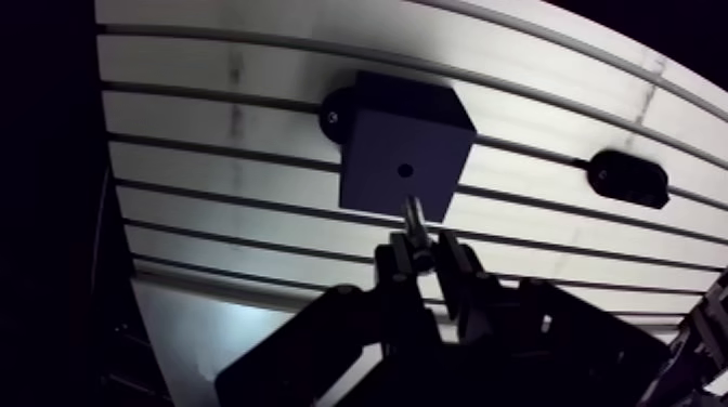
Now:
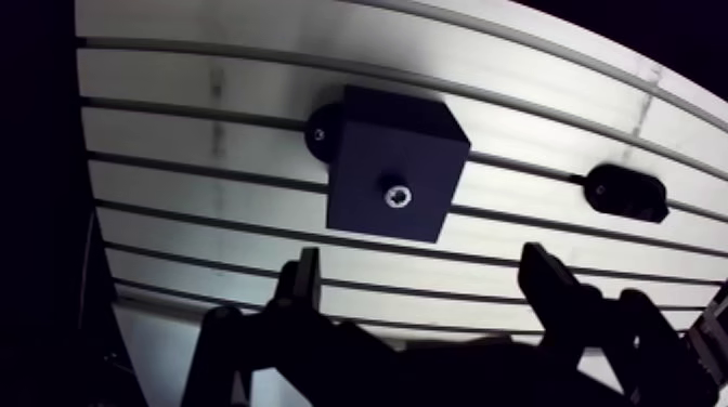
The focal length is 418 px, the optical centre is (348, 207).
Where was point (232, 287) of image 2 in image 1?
[247, 261]
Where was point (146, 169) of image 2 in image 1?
[166, 149]
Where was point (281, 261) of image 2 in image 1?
[293, 236]
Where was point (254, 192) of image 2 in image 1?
[270, 170]
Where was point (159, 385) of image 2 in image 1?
[174, 357]
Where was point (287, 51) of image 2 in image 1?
[303, 38]
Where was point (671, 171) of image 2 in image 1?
[673, 159]
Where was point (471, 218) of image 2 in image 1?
[477, 198]
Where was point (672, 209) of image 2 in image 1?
[673, 196]
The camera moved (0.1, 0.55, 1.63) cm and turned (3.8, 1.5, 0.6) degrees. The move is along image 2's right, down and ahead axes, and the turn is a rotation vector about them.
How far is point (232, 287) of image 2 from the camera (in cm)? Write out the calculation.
In image 1: (247, 261)
Lens distortion: small
Corrected for the turn = (247, 261) rotated by (-3.8, -1.5, -0.6) degrees = (235, 291)
Shift in y = 291 - 287 = 4 px, too small to triangulate
Estimated depth ~ 39.1 cm
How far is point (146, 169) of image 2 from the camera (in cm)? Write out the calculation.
In image 1: (166, 149)
Lens distortion: too large to triangulate
Estimated depth ~ 31.8 cm
